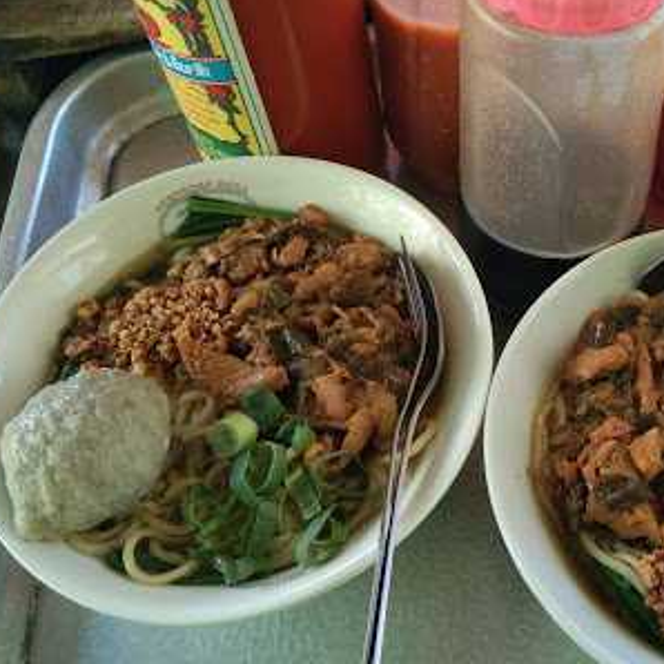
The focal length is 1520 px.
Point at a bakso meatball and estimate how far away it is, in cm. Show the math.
Position in the image: (83, 451)
Endpoints: (16, 513), (157, 384)
Span in the image = sqrt((157 - 16)^2 + (513 - 384)^2) = 191 px
True span ≈ 5.6 cm
Distance from the camera = focal length * true span / span in the image = 1520 * 5.6 / 191 = 44.6 cm
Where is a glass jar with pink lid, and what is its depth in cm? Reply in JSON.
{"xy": [567, 47], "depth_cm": 45.8}
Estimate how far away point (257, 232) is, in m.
0.521
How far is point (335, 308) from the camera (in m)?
0.503
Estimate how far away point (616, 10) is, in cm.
43.9
